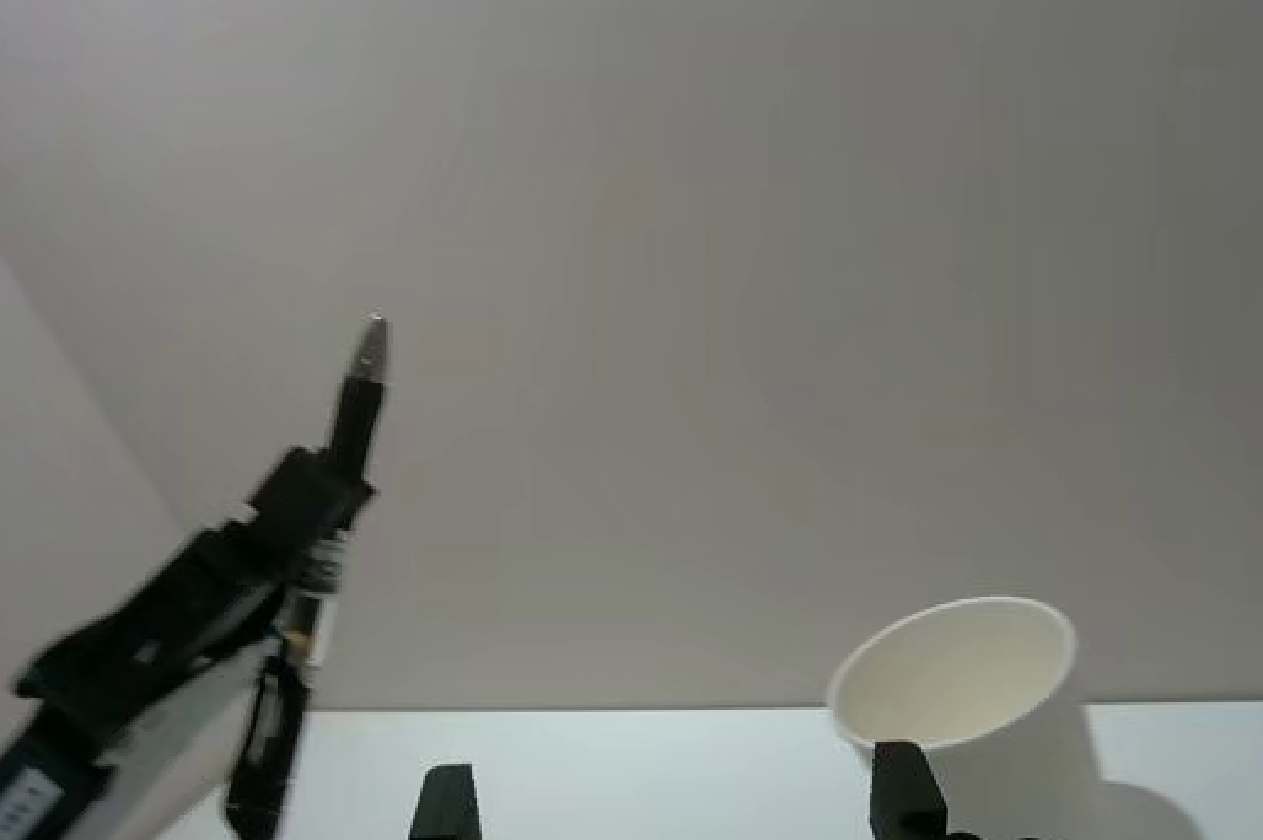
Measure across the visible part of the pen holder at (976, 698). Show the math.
Real size ≈ 10.9 cm
Edges: (895, 624), (1116, 830)
Size in the image = √((1116 − 895)² + (830 − 624)²) = 302 px
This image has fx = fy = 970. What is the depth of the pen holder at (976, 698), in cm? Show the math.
Distance = focal length × real size ÷ size in the image = 970 × 10.9 ÷ 302 = 35.0 cm
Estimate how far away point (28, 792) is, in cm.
23.3
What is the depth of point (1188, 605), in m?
0.419
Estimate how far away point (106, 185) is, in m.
0.662
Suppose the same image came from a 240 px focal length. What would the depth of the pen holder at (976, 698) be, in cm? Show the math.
Distance = focal length × real size ÷ size in the image = 240 × 10.9 ÷ 302 = 8.7 cm
